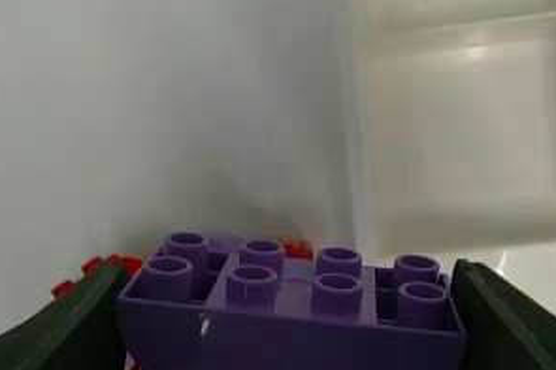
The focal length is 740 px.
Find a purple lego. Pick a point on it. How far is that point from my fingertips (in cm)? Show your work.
Where the fingertips would meet: pixel (291, 279), depth: about 14.9 cm
Purple lego: pixel (230, 323), depth: about 12.8 cm
Forward = object depth - fingertip depth = 12.8 - 14.9 = -2.1 cm
Right of the fingertips: about -1.0 cm
Down from the fingertips: about 0.5 cm
Distance = sqrt(forward^2 + right^2 + down^2) = sqrt((-2.1)^2 + (-1.0)^2 + 0.5^2) = 2.4 cm
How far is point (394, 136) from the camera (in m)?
0.33
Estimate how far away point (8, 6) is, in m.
0.36
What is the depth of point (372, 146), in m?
0.33
